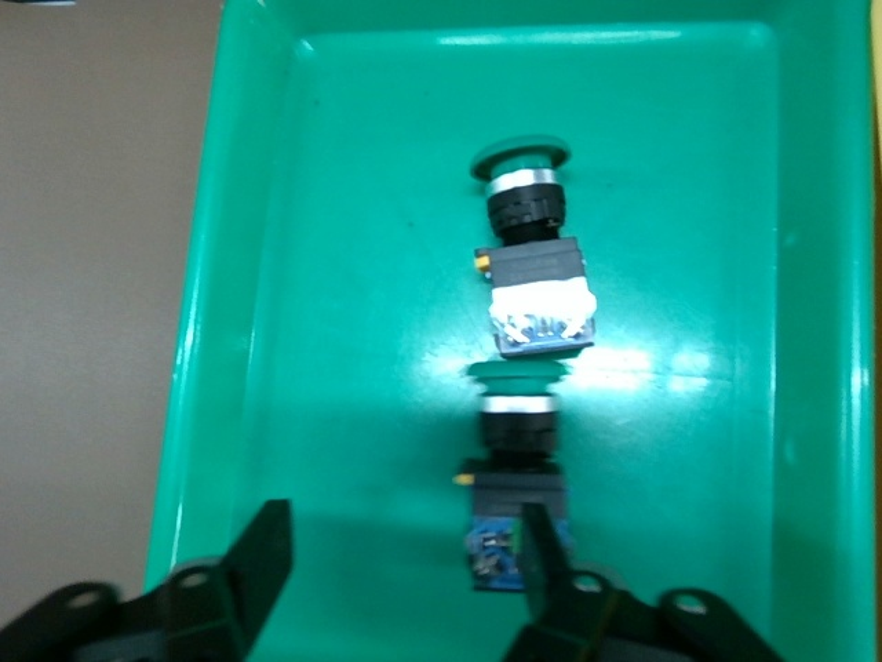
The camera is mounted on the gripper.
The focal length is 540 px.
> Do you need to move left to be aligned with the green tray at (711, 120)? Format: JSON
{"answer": false}
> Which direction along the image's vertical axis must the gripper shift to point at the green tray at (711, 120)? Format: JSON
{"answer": "up"}
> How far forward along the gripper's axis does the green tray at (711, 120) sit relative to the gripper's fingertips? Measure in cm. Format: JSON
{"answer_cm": 6.8}
